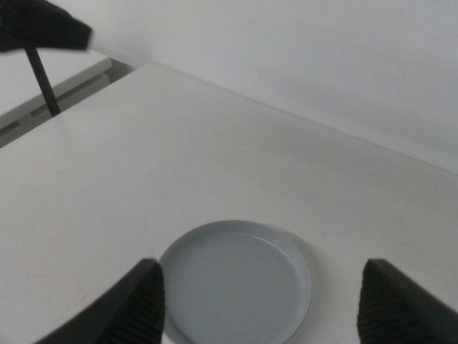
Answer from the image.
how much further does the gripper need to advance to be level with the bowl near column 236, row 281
34.6 cm

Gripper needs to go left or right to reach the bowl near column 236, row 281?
Left

